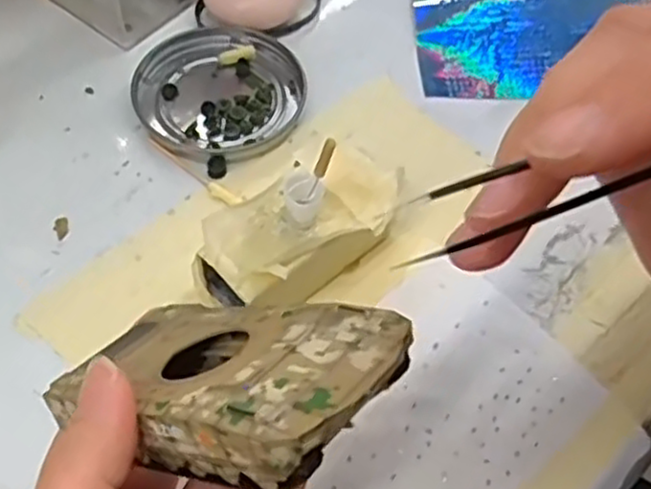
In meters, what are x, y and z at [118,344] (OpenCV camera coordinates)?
(-0.060, 0.029, 0.213)

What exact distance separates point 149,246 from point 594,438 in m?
0.188

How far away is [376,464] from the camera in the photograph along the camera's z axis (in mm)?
265

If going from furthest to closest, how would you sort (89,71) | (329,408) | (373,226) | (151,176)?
1. (89,71)
2. (151,176)
3. (373,226)
4. (329,408)

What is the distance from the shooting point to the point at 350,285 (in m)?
0.302

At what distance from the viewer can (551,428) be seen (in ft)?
0.903

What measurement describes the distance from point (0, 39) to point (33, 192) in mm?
101

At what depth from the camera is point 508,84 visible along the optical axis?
373mm

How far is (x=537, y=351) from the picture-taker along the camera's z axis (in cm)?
29.0

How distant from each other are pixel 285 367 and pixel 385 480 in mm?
116

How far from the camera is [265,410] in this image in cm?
15.1

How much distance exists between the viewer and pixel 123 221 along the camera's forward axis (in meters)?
0.315

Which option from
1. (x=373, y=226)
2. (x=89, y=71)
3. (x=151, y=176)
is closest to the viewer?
(x=373, y=226)

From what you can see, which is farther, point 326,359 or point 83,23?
point 83,23

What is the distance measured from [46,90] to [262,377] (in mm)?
248

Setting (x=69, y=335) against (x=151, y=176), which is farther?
(x=151, y=176)

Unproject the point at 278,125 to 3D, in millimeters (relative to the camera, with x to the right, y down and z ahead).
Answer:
(-22, -55, 348)

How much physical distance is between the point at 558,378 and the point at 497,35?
18.4 cm

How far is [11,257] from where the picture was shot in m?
0.302

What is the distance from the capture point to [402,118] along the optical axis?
358 millimetres

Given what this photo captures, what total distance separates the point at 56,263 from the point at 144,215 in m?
0.042

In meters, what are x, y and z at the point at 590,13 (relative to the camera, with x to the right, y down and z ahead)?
(0.131, -0.114, 0.391)

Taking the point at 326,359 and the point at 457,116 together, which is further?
the point at 457,116
